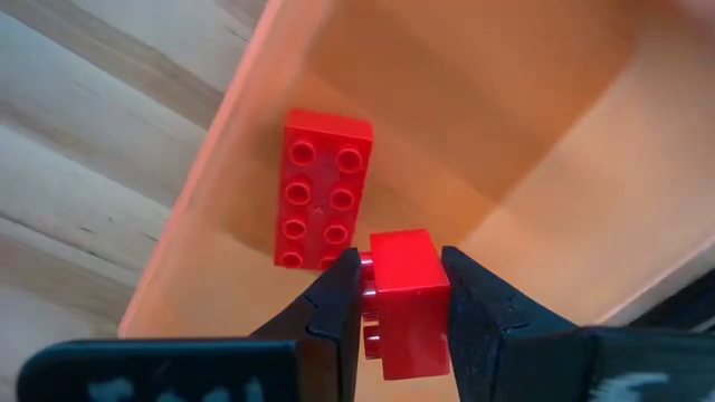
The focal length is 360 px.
Looking through the camera, the longer red brick at pixel x=322, y=190 is about 134 mm away.
Looking through the camera, the small red brick at pixel x=404, y=299 is about 90 mm away.
Looking through the camera, the point at x=270, y=118 is about 143 mm away.
Looking through the camera, the point at x=575, y=201 is about 168 mm away.
Looking through the camera, the point at x=225, y=277 is about 185 mm away.
Looking through the camera, the point at x=368, y=69 is about 135 mm away.
Between the point at x=690, y=80 and the point at x=541, y=370, the one that lies farther from the camera is the point at x=690, y=80.
